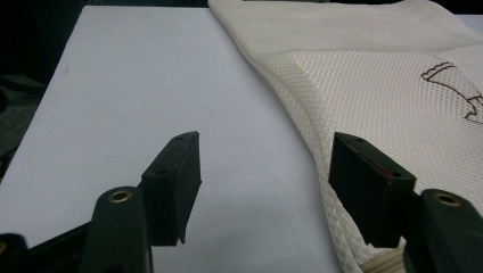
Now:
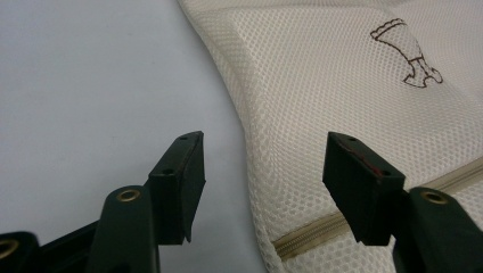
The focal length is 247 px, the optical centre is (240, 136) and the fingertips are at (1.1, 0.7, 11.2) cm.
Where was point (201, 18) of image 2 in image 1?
[265, 58]
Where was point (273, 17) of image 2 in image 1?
[330, 58]
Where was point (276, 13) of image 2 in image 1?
[332, 55]
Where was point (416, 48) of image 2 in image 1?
[472, 88]
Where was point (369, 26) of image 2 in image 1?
[419, 69]
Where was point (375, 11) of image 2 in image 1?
[423, 56]
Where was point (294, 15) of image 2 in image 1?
[349, 57]
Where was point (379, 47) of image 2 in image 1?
[433, 87]
